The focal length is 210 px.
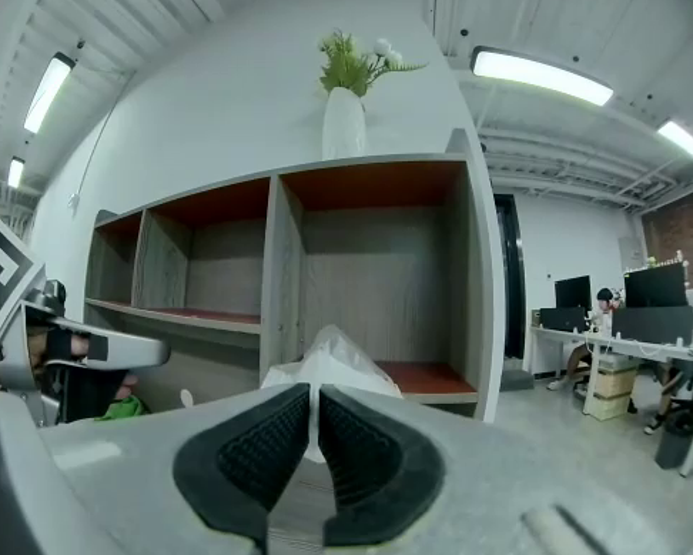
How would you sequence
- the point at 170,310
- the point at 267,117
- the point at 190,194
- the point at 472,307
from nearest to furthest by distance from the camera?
the point at 472,307, the point at 190,194, the point at 170,310, the point at 267,117

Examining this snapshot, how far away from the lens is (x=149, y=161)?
0.495 m

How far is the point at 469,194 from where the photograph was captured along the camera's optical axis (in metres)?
0.237

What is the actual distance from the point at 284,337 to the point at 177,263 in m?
0.335

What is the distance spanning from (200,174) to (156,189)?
0.191 meters

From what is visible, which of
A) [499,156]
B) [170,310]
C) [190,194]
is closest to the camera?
[190,194]

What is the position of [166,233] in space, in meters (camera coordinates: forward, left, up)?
(0.366, 0.385, 0.099)

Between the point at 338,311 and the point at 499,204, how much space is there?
3800mm

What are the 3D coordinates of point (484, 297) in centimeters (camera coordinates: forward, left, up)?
(21.4, -14.7, -2.1)

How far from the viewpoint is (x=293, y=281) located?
12.64 inches

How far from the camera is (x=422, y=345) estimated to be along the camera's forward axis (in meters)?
0.335

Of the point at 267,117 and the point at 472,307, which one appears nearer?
the point at 472,307

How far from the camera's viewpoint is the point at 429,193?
1.030 ft

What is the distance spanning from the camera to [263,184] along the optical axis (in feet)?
0.945

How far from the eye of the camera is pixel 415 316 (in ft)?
1.125

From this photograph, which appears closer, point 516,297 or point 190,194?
point 190,194

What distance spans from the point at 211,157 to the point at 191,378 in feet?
1.809

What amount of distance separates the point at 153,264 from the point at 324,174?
1.260 feet

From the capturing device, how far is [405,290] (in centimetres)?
35.1

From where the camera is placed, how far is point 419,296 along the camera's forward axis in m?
0.346

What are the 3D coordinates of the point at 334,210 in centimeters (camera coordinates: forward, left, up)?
(38.6, 2.1, 12.3)

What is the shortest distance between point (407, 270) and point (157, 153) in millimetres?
824
